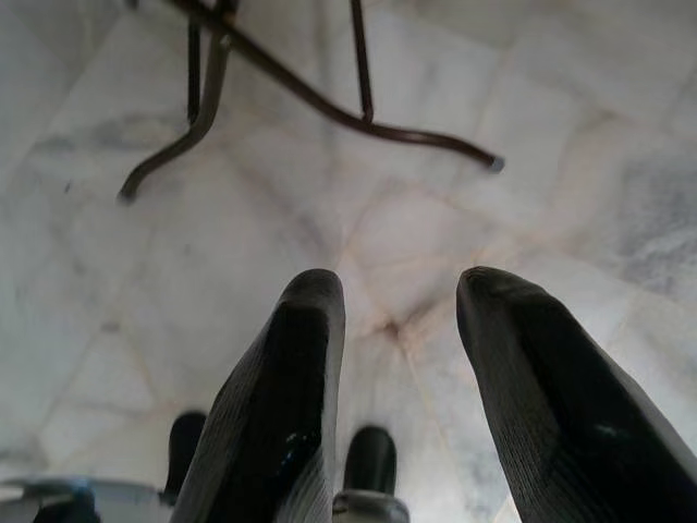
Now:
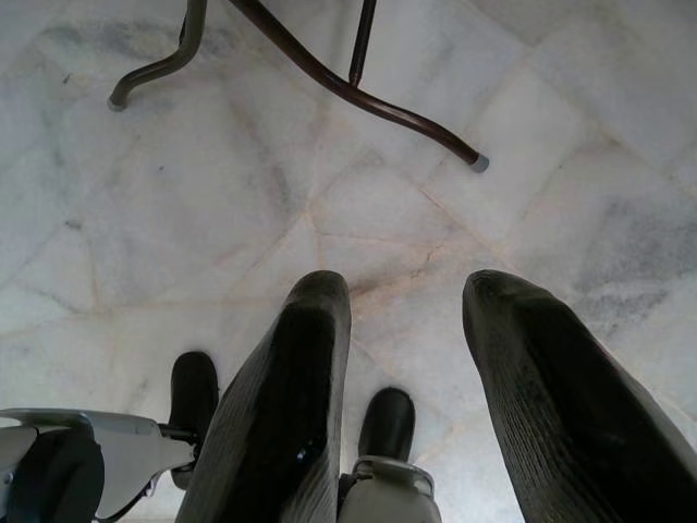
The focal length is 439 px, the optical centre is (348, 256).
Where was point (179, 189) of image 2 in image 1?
[211, 262]
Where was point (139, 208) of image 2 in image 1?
[176, 292]
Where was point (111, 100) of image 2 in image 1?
[123, 195]
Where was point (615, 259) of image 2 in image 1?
[648, 218]
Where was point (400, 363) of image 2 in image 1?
hidden
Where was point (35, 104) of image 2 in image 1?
[41, 218]
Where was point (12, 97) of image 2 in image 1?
[16, 218]
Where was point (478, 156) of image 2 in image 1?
[493, 157]
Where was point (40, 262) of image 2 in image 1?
[85, 374]
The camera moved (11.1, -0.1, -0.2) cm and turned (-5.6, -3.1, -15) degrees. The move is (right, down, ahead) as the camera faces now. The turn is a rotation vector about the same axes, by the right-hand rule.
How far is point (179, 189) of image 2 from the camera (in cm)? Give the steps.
Same point in image 1: (211, 262)
Lens distortion: small
With the camera's turn undone = (211, 262) rotated by (5.6, 3.1, 15) degrees = (244, 187)
Parallax in x = 244 - 179 = 65 px
Pixels from centre = 244 - 348 = -104 px
Depth = (focal length * move right - pixels from centre * move ahead) / parallax = (439 * 11.1 - (-104) * (-0.2)) / 65 = (4872.9 - 20.8) / 65 = 4852.1 / 65 = 74.6 cm
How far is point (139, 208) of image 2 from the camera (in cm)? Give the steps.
Same point in image 1: (176, 292)
Lens distortion: small
With the camera's turn undone = (176, 292) rotated by (5.6, 3.1, 15) degrees = (205, 207)
Parallax in x = 205 - 139 = 66 px
Pixels from centre = 205 - 348 = -143 px
Depth = (focal length * move right - pixels from centre * move ahead) / parallax = (439 * 11.1 - (-143) * (-0.2)) / 66 = (4872.9 - 28.6) / 66 = 4844.3 / 66 = 73.4 cm
